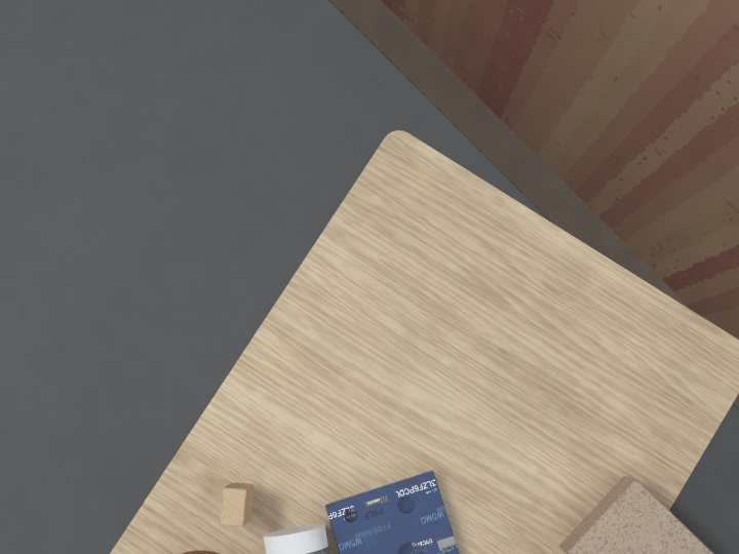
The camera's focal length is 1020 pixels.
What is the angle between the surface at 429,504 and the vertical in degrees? 90
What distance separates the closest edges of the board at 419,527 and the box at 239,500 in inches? 2
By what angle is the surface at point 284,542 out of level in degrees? 15
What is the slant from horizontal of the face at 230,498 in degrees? 0
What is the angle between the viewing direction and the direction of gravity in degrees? 7
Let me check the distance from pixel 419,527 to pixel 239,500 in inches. 5
